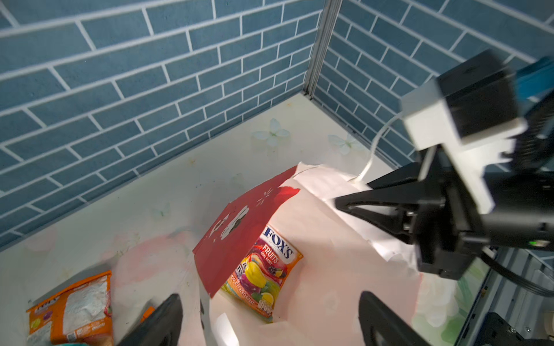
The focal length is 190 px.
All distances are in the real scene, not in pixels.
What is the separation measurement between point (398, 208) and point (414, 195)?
0.053 feet

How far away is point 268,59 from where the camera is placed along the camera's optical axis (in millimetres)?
544

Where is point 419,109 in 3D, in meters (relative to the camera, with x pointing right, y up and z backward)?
(0.092, 0.045, -0.118)

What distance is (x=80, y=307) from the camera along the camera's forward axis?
12.75 inches

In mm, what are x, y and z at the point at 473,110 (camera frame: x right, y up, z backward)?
(112, 41, -107)

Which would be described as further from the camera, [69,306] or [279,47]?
[279,47]

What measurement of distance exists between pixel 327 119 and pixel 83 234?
2.360ft

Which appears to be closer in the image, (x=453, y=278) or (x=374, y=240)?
(x=453, y=278)

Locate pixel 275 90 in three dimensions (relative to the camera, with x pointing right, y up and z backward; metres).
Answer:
(0.019, 0.310, -0.656)

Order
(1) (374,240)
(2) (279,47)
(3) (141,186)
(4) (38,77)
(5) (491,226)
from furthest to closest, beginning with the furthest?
1. (2) (279,47)
2. (3) (141,186)
3. (4) (38,77)
4. (1) (374,240)
5. (5) (491,226)

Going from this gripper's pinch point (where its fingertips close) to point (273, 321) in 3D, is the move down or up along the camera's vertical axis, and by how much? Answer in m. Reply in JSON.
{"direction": "down", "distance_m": 0.168}

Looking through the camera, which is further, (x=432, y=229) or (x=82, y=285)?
(x=82, y=285)

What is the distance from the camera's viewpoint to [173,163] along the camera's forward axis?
20.59 inches

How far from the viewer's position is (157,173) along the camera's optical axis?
0.505m

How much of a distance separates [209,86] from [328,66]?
42.8cm

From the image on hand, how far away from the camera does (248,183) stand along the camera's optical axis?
51.3cm

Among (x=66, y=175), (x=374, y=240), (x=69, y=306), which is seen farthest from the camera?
(x=66, y=175)

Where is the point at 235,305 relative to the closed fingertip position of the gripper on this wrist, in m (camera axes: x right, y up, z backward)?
(-0.055, -0.126, -0.222)

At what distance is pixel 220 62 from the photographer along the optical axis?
454 mm

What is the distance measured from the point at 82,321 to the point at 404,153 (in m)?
0.846

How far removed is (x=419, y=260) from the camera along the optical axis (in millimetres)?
172

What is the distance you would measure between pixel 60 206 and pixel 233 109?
1.538 feet

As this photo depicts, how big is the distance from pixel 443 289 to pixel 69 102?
81.3 cm

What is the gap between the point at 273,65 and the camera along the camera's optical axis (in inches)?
22.71

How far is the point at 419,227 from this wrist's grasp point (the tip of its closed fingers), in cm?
15.6

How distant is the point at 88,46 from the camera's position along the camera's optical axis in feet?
0.971

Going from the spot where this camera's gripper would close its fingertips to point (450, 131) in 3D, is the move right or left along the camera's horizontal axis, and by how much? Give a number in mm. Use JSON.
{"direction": "right", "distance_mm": 110}
